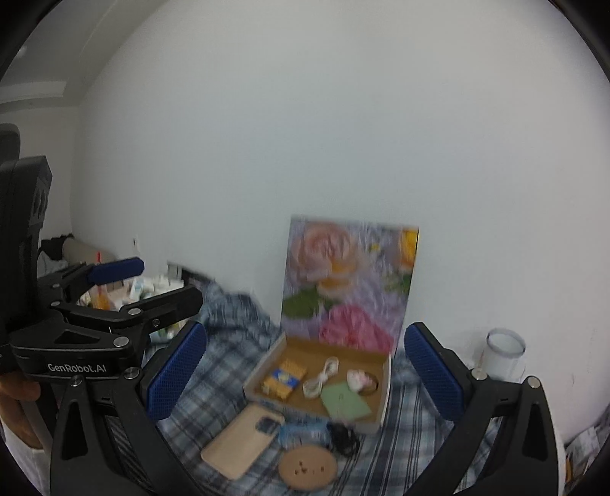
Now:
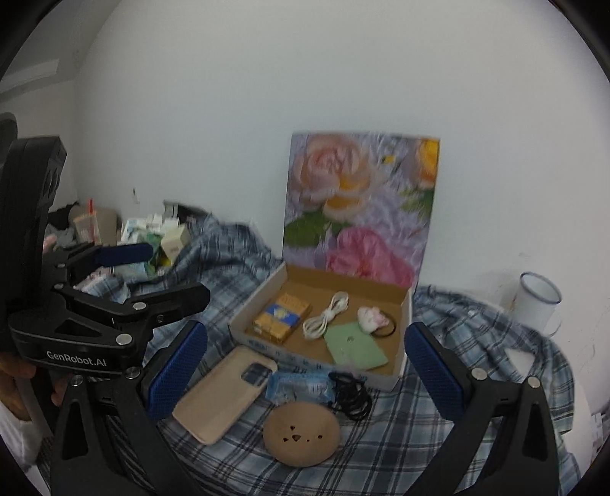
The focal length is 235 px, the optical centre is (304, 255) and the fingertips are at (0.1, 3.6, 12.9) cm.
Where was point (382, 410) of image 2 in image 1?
[368, 449]
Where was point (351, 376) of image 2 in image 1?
[343, 425]
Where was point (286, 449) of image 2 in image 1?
[297, 479]
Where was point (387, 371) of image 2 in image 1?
[371, 420]
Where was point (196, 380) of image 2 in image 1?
[218, 430]
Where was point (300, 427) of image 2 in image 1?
[307, 462]
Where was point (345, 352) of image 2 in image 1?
[337, 407]
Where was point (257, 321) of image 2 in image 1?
[265, 382]
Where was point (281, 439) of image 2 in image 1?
[293, 472]
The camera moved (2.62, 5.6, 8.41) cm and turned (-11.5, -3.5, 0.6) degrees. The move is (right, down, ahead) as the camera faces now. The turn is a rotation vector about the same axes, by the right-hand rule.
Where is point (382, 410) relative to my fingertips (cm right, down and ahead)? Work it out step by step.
Match in image 1: (368, 449)
Lens distortion: too large to triangulate
Depth by eye ≈ 22.3 cm
Right of the camera ≈ 9.3 cm
Down from the camera ≈ 18.4 cm
Offset = (right, down, depth) − fingertips = (9.3, 18.4, 22.3) − (0.1, 3.6, 12.9) = (9.2, 14.8, 9.4) cm
Between the fingers? no
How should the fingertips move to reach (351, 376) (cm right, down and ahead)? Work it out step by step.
Match in image 1: (343, 425)
Lens distortion: too large to triangulate
Depth by eye ≈ 24.3 cm
Right of the camera ≈ 5.5 cm
Down from the camera ≈ 14.0 cm
Offset = (right, down, depth) − fingertips = (5.5, 14.0, 24.3) − (0.1, 3.6, 12.9) = (5.4, 10.4, 11.4) cm
Between the fingers? no
